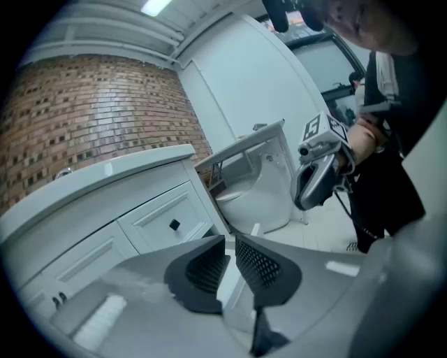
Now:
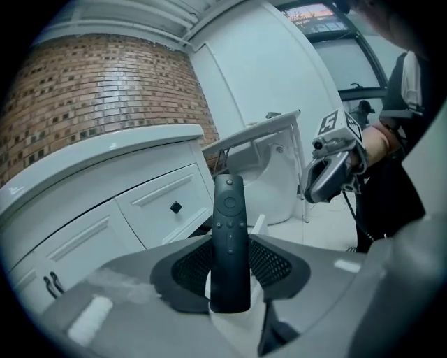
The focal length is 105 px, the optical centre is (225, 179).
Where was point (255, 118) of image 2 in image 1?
[244, 131]
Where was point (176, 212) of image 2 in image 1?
[175, 229]
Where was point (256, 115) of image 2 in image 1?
[244, 126]
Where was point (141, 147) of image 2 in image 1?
[138, 171]
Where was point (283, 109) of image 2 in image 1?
[270, 118]
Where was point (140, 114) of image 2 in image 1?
[133, 134]
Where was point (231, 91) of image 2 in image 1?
[219, 105]
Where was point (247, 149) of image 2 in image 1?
[240, 160]
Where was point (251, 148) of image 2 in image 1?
[244, 158]
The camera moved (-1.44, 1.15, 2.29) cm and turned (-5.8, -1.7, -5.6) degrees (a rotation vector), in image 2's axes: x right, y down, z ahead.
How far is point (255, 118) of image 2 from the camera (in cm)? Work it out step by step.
In image 1: (244, 131)
Lens distortion: too large to triangulate
Estimated depth ~ 97.6 cm
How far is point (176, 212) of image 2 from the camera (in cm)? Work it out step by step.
In image 1: (175, 229)
Lens distortion: too large to triangulate
Estimated depth ~ 29.7 cm
